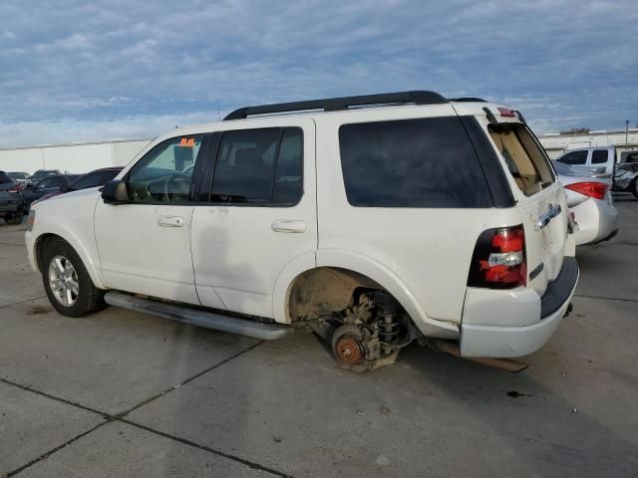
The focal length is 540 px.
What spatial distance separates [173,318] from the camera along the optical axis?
179 inches

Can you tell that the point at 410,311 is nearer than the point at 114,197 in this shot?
Yes

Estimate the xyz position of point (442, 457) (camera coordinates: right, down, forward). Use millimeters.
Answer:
(681, 1210, 3004)

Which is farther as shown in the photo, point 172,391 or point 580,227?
point 580,227

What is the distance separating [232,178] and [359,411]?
1993mm

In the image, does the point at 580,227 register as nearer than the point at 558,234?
No

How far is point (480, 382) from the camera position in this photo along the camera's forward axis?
394 cm

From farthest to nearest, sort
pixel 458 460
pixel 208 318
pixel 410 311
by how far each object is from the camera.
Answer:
pixel 208 318 → pixel 410 311 → pixel 458 460

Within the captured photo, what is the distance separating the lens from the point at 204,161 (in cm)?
443

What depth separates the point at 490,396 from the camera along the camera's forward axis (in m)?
3.72

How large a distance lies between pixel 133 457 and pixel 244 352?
1.62 m

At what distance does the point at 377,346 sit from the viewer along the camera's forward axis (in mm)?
3910

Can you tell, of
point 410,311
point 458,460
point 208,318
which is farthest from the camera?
point 208,318

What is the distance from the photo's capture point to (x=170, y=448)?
3.15 m

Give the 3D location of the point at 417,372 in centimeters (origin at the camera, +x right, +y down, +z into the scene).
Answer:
(74, 102, 411)

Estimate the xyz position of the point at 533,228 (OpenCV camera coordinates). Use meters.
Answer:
(1.32, -0.06, 3.35)

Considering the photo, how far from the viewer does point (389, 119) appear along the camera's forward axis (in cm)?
359

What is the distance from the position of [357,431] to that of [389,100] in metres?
2.20

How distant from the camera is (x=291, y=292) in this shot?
4.07m

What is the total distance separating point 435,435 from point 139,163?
132 inches

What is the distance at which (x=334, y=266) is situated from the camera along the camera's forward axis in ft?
12.2

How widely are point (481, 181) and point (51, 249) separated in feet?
14.6

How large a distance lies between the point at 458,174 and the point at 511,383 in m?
1.65
